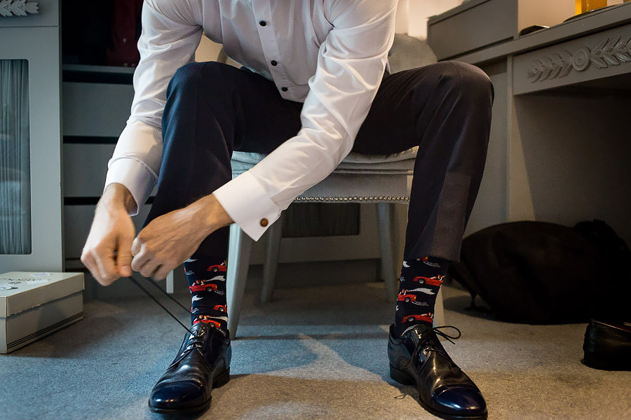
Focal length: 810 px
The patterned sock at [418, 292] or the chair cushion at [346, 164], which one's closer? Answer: the patterned sock
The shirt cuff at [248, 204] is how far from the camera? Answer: roughly 1.36 metres
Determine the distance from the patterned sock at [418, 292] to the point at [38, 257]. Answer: roughly 1.12 metres
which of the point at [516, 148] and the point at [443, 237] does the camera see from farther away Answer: the point at [516, 148]
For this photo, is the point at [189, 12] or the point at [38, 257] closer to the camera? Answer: the point at [189, 12]
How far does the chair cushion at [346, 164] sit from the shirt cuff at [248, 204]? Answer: roughly 0.47 metres
